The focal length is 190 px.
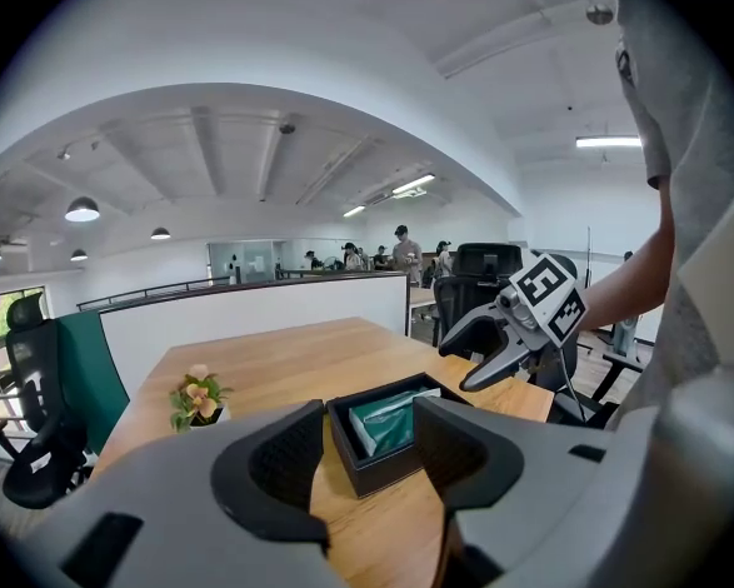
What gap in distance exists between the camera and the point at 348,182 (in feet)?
16.256

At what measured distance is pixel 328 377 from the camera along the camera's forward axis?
19.68 inches

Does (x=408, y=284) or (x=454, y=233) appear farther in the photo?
(x=454, y=233)

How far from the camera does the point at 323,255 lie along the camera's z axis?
6.045 meters

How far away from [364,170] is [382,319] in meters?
4.501

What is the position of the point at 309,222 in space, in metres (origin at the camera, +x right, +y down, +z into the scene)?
(-1.883, -2.385, 5.898)

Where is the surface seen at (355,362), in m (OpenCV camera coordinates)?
(-0.037, 0.224, 0.594)

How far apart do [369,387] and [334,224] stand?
6.323 meters

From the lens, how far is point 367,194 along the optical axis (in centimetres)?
538.2

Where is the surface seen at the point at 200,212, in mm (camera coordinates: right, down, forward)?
(-5008, -2558, 4389)

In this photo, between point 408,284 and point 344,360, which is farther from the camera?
point 408,284

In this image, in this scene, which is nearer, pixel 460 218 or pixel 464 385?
pixel 464 385

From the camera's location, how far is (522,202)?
3030mm

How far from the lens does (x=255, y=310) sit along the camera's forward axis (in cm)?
84.4

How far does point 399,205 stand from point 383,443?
6.294 metres

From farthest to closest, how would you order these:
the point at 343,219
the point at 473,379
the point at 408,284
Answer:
the point at 343,219 → the point at 408,284 → the point at 473,379

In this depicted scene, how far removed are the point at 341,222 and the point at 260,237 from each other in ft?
8.882

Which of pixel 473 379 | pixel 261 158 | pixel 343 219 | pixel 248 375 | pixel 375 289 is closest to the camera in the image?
pixel 473 379

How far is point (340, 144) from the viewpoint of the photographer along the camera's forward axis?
3332 millimetres

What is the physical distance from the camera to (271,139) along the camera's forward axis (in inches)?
103.01

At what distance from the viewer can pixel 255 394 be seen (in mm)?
400

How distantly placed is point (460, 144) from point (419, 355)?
2418mm

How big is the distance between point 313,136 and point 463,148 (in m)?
2.811
